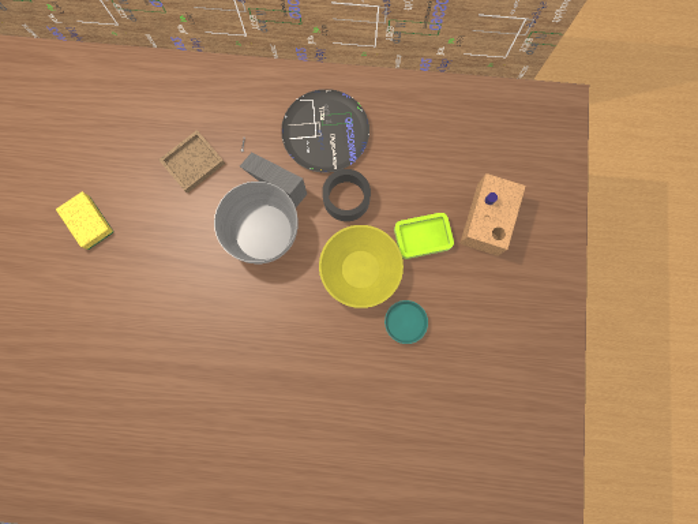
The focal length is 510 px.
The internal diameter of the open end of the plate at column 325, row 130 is 190 mm.
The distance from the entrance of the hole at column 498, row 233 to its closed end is 52 mm.
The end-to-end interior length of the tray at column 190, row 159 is 90 mm.
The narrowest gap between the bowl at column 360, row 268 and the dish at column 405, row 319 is 31 mm.
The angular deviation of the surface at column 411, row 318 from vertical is 90 degrees.
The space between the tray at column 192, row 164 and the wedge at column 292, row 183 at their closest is 31 mm.
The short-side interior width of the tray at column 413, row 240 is 62 mm.
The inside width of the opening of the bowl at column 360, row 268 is 160 mm.
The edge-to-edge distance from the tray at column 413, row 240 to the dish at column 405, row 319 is 89 mm.
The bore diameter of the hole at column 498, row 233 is 27 mm.
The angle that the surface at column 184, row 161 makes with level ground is 0 degrees.
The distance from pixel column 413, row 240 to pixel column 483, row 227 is 146 mm.
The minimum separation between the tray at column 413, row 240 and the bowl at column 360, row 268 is 19 mm.
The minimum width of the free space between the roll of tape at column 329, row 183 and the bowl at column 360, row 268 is 22 mm.
